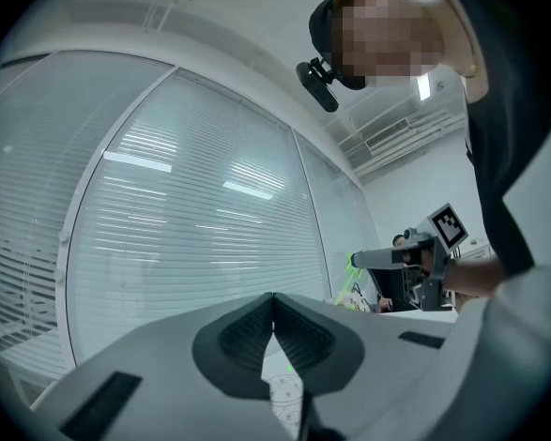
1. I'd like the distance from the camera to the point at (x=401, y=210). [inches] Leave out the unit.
84.3
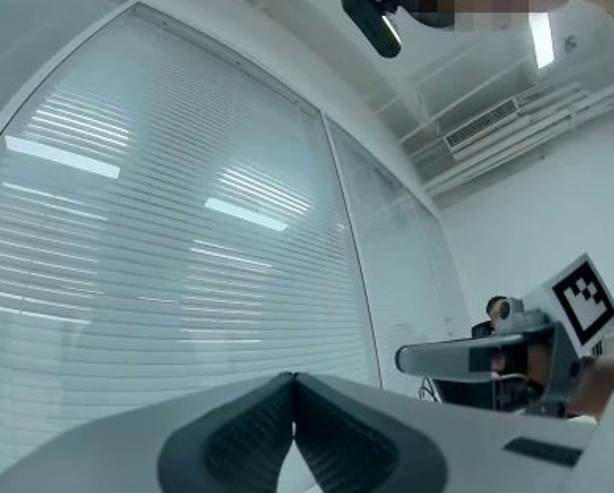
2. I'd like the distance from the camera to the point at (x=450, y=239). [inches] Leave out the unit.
106.1
